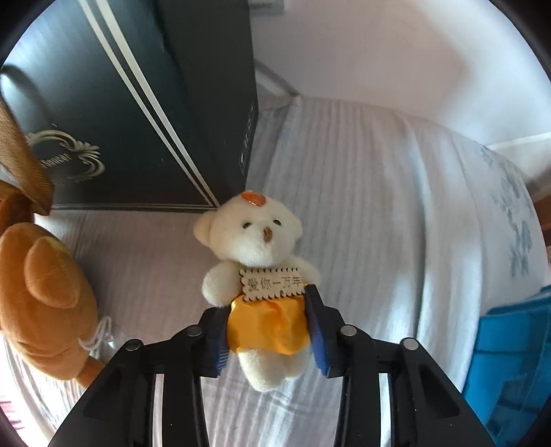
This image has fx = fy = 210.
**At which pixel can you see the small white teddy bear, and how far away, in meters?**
<255, 241>, 0.11 metres

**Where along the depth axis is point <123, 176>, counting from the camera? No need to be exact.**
Its depth is about 0.10 metres.

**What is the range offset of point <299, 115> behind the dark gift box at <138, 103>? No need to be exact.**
It's 0.12 metres farther away.

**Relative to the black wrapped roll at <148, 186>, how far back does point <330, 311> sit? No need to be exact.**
The camera can't see the black wrapped roll from here.

